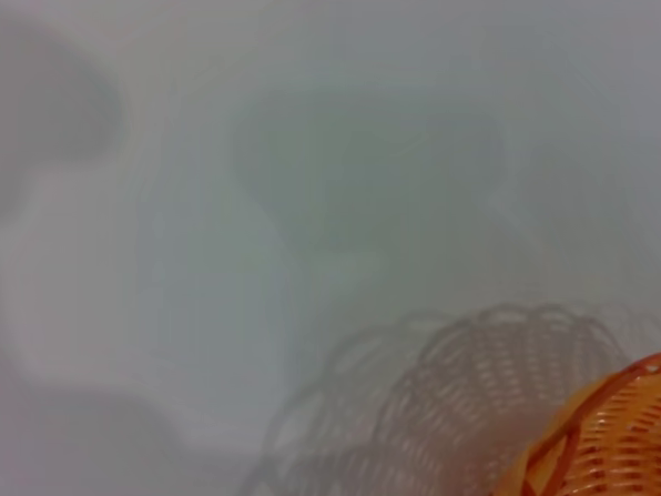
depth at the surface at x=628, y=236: 31cm
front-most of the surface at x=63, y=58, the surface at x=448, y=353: The surface at x=63, y=58
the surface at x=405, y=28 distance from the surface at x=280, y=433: 14cm
